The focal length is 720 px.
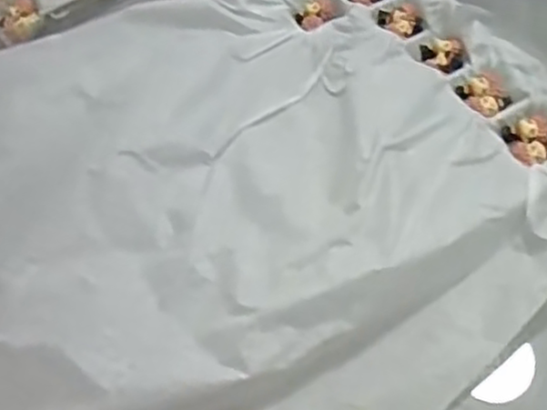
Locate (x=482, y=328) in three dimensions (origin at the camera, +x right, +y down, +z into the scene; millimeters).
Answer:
(113, 66, 388)

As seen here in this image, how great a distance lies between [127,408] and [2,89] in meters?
0.258

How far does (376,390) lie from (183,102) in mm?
225

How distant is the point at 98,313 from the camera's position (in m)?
0.387

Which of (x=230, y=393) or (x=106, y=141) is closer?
(x=230, y=393)

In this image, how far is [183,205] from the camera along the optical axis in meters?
0.439

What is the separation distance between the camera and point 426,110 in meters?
0.448

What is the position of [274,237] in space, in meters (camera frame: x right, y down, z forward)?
(0.001, 0.018, 0.412)

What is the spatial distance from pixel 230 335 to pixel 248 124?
15.2 cm

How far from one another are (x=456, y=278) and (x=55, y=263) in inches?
8.74

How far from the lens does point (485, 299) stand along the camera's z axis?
396mm

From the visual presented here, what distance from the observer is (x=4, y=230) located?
0.428m

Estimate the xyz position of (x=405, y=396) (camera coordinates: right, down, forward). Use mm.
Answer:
(69, 98, 378)

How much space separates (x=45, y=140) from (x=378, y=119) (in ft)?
0.690

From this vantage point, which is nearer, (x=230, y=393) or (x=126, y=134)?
(x=230, y=393)

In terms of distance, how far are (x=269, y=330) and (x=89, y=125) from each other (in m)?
0.190

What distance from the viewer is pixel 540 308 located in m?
0.380

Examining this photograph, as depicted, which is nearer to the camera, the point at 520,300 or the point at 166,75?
the point at 520,300

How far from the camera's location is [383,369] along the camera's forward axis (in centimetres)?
38.8

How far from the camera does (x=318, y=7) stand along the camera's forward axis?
1.802 feet

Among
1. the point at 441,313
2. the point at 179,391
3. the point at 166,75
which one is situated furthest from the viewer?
the point at 166,75

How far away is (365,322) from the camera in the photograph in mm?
385

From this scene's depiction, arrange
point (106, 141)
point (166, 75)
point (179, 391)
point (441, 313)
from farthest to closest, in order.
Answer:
point (166, 75), point (106, 141), point (441, 313), point (179, 391)
